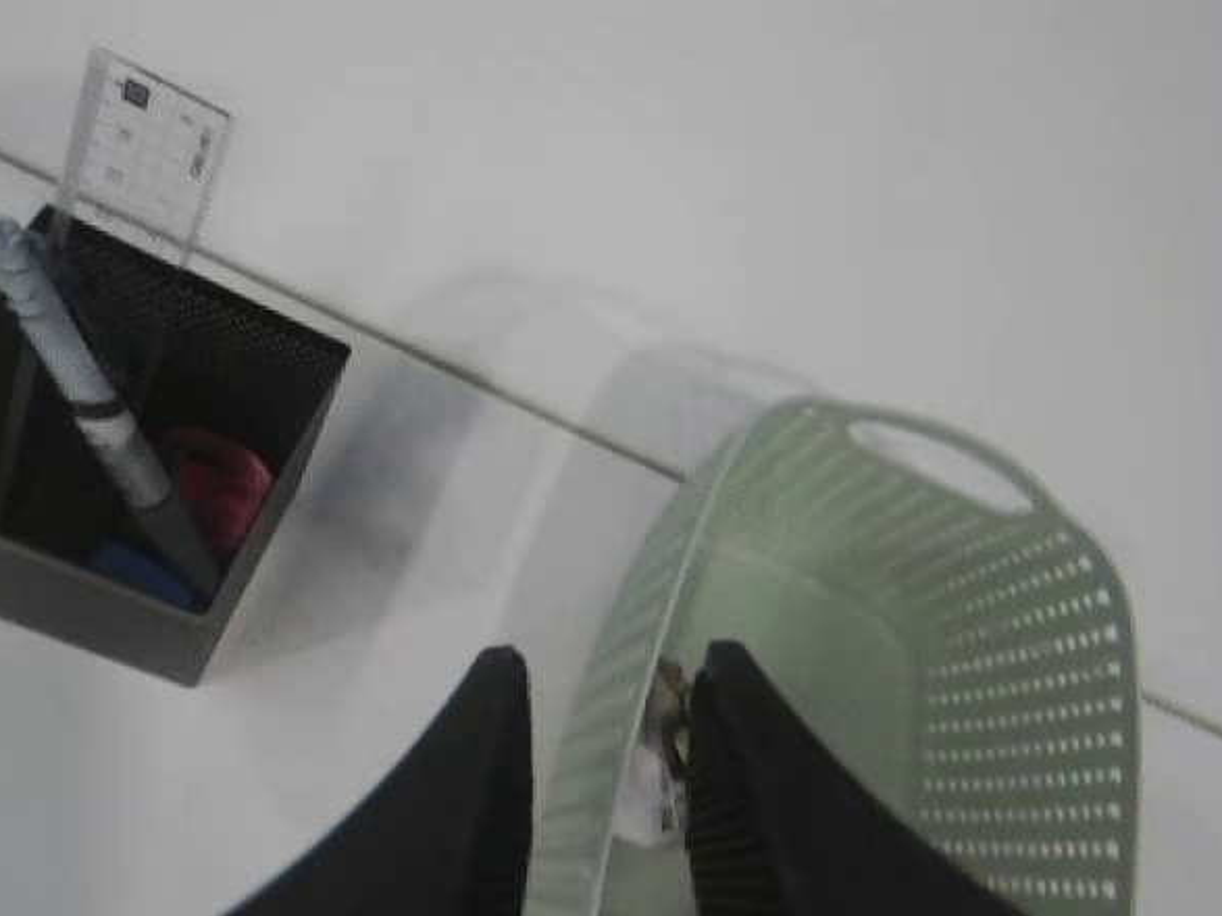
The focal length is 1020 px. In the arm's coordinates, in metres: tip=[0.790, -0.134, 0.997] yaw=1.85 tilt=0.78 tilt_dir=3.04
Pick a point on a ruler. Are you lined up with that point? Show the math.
Ruler: at (146, 157)
Where the gripper would land if lowered vertically: (348, 729)
Gap right in the image ≈ -0.065 m
Gap up in the image ≈ 0.112 m
Image right, in the arm's axes = (cos(yaw), sin(yaw)) = (cos(1.85), sin(1.85)) = (-0.276, 0.961)
Image up, in the arm's axes = (-sin(yaw), cos(yaw)) = (-0.961, -0.276)
Move = gap right * image right + gap up * image up = -0.065 * (-0.276, 0.961) + 0.112 * (-0.961, -0.276) = (-0.090, -0.093) m
Target = tip + move = (0.790, -0.134) + (-0.090, -0.093) = (0.700, -0.227) m
Distance to move = sqrt((-0.090)^2 + (-0.093)^2) = 0.129 m
Lined up (within 0.02 m)? 0.129 >= 0.02, so no
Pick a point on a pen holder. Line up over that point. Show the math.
Pen holder: at (3, 552)
Where the gripper would land if lowered vertically: (348, 729)
Gap right in the image ≈ -0.082 m
Gap up in the image ≈ 0.032 m
Image right, in the arm's axes = (cos(yaw), sin(yaw)) = (cos(1.85), sin(1.85)) = (-0.276, 0.961)
Image up, in the arm's axes = (-sin(yaw), cos(yaw)) = (-0.961, -0.276)
Move = gap right * image right + gap up * image up = -0.082 * (-0.276, 0.961) + 0.032 * (-0.961, -0.276) = (-0.008, -0.088) m
Target = tip + move = (0.790, -0.134) + (-0.008, -0.088) = (0.782, -0.222) m
Distance to move = sqrt((-0.008)^2 + (-0.088)^2) = 0.088 m
Lined up before the move (within 0.02 m)? 0.088 >= 0.02, so no
